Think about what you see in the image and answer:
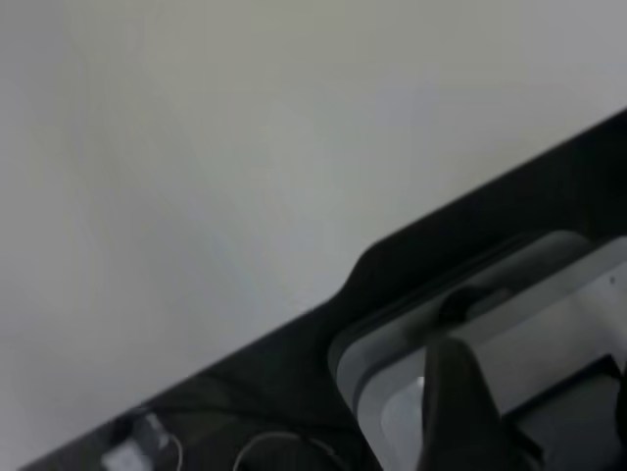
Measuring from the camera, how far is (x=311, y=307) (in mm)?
541

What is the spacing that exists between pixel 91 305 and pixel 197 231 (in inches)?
4.26

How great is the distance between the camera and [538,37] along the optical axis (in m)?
0.56

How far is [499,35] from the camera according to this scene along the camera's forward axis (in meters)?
0.56

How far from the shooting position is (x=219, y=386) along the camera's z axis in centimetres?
149.9

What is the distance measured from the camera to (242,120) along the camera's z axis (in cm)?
52.6

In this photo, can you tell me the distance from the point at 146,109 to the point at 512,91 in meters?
0.33

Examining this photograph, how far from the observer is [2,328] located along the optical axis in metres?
0.50

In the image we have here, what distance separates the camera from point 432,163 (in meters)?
0.55

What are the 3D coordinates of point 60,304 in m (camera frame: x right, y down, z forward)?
(-0.219, 0.052, 0.509)

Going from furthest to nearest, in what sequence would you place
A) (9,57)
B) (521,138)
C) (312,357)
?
(312,357) → (521,138) → (9,57)

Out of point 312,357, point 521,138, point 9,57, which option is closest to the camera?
point 9,57

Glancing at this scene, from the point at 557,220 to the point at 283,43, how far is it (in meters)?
1.29

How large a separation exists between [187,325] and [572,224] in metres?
1.37

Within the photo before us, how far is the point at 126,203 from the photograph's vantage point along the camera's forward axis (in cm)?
51.4

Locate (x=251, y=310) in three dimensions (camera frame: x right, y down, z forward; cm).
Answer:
(-6.1, 6.0, 53.3)

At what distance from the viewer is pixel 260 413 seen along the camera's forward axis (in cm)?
152.1

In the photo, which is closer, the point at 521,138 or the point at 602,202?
the point at 521,138

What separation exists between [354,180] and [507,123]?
154 mm

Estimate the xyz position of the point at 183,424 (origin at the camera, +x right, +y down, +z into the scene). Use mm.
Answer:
(-337, 449, 1492)

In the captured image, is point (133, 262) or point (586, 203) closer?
point (133, 262)

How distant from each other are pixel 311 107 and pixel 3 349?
332 millimetres

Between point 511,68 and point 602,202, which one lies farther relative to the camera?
point 602,202
